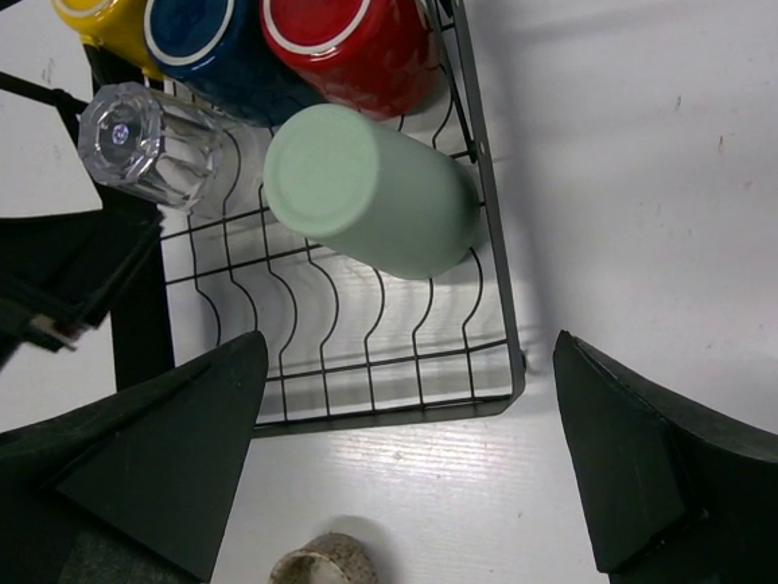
The off-center distance of the navy mug at [202, 20] from the gripper centerline is 0.131m left.
The lateral move that lines the hand up with the red mug at [345, 22] is 0.040m left.
The gripper's remaining advance to be level with the red mug at [345, 22] is 0.205m.
To center on the smooth cylindrical green tumbler at [351, 183], the arm must translate left.
